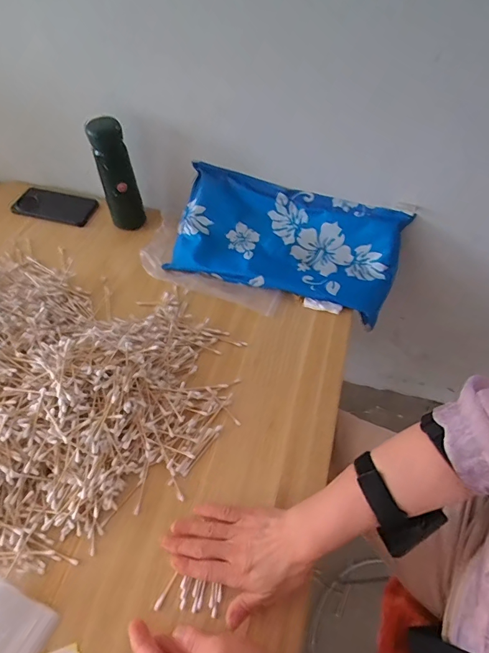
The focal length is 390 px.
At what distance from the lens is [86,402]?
480 millimetres

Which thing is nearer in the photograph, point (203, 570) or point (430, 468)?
point (430, 468)

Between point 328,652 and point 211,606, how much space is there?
530 mm

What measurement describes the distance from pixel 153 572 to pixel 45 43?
2.498ft

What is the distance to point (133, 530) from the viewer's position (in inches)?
17.52

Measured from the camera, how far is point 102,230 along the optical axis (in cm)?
69.9

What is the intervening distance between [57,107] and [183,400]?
0.560 meters

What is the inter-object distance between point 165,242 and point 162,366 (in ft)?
0.805

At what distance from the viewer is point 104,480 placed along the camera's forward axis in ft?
1.465

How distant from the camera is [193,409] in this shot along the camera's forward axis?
0.512 metres

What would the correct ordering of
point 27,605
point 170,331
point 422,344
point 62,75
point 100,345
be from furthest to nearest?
1. point 422,344
2. point 62,75
3. point 170,331
4. point 100,345
5. point 27,605

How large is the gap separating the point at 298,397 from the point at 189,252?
11.48 inches

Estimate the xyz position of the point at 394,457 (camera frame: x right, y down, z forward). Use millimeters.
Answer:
(140, 121, 360)

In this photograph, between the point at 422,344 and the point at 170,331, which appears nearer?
the point at 170,331

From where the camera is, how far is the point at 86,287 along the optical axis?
0.627m

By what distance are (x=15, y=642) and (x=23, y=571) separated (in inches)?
2.41

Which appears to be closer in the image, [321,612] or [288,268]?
[288,268]

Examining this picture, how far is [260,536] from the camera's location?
0.407 m

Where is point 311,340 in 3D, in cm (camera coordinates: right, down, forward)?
(9.8, 2.1, 56.8)

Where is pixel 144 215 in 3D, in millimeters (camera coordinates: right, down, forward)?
(-179, -198, 694)

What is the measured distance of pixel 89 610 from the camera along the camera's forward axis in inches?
15.73

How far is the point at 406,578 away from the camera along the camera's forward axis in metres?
0.455

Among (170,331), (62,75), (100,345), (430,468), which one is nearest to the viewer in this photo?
(430,468)
